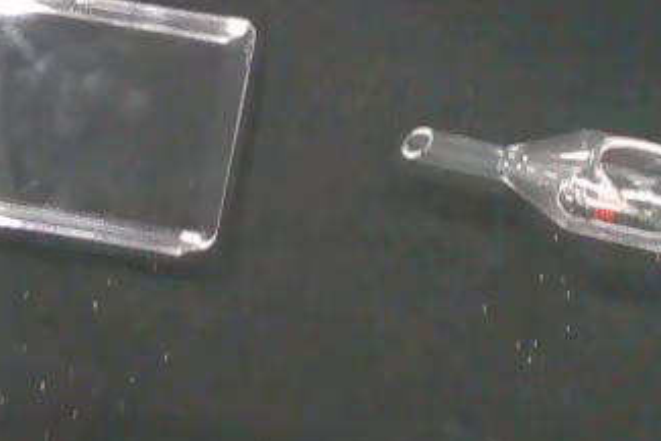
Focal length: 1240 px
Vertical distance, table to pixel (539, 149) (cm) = 1.7
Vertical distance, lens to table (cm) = 39.2
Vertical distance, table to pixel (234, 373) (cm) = 0.0
